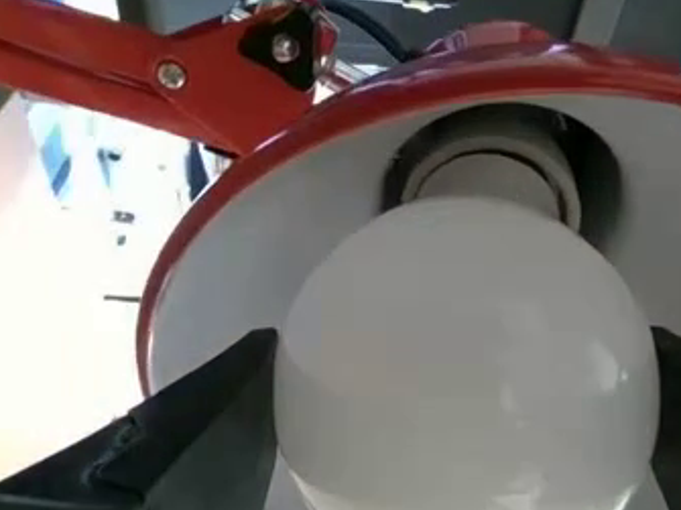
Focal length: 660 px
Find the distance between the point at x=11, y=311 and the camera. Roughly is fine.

38 inches

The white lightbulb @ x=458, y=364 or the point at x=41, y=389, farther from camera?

the point at x=41, y=389

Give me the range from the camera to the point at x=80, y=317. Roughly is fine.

48 inches

